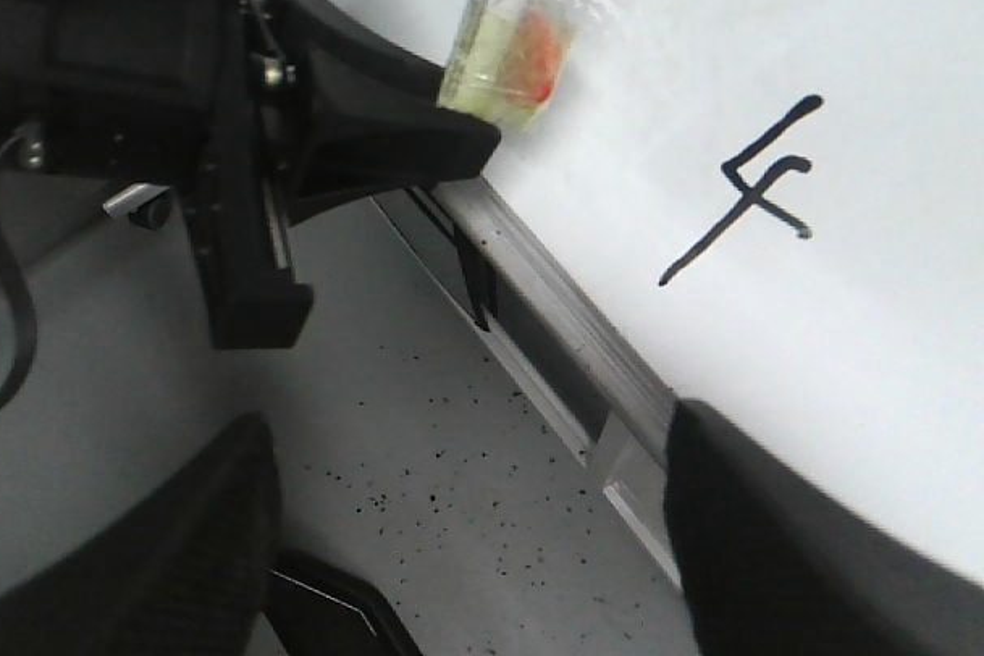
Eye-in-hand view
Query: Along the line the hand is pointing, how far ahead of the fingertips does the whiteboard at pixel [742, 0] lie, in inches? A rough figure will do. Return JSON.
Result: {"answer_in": 6}
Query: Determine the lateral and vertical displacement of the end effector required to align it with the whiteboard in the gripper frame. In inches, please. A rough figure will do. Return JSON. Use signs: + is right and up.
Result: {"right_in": 3, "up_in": 2}
